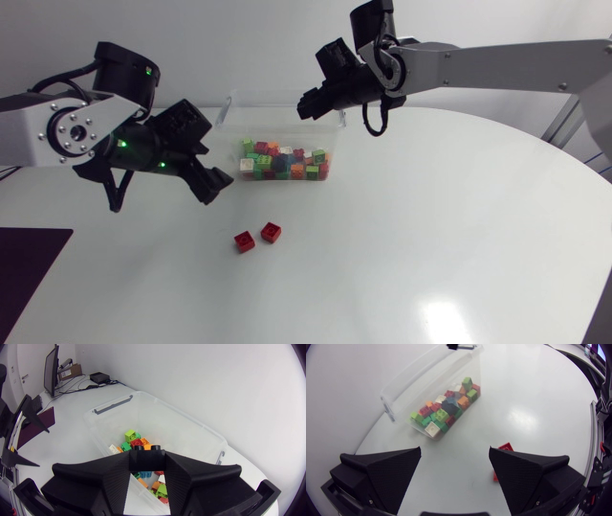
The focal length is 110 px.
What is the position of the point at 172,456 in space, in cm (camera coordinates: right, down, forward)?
(1.8, 2.4, 7.9)

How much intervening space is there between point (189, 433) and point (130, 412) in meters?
0.180

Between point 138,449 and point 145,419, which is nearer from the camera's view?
point 138,449

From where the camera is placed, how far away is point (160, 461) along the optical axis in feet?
0.301

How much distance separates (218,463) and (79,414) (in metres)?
0.610

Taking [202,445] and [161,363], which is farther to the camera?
[161,363]

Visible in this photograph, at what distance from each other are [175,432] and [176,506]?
8.77 inches

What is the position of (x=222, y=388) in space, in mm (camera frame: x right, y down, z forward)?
(294, -146, 347)

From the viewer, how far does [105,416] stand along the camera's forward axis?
0.870ft

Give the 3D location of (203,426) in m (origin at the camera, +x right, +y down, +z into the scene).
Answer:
(0.117, 0.005, 0.215)

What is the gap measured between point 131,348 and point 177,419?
618mm

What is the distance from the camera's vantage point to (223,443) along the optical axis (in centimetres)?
18.1

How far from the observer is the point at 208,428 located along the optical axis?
0.209 metres

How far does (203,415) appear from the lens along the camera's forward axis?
469 millimetres

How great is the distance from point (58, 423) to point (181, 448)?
590mm

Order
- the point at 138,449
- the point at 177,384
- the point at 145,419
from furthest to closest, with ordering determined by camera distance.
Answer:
the point at 177,384 > the point at 145,419 > the point at 138,449

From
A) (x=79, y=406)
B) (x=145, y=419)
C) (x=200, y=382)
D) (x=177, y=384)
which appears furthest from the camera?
(x=79, y=406)

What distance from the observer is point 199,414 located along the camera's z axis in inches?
19.13

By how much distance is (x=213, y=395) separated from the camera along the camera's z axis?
0.391m

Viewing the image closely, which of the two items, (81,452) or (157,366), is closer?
(81,452)

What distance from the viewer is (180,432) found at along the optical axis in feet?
0.855

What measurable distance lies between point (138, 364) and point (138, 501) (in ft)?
2.297

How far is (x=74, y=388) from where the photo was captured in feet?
2.509
